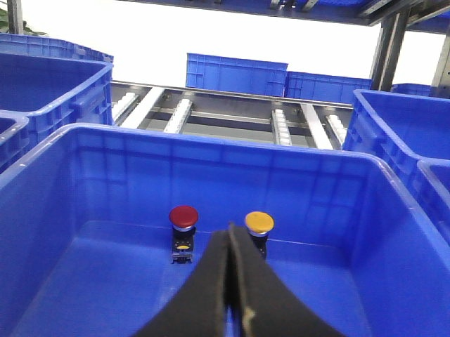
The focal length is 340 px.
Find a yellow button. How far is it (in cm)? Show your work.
Location: (258, 221)
Edges: (245, 222), (273, 222)
Apparent size = 273 − 245 = 28 px
True size ≈ 3.6 cm
Distance = focal length × true size / apparent size = 340 × 3.6 / 28 = 43.7 cm
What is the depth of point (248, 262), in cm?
9.0
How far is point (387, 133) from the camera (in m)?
0.524
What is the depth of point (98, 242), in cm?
48.0
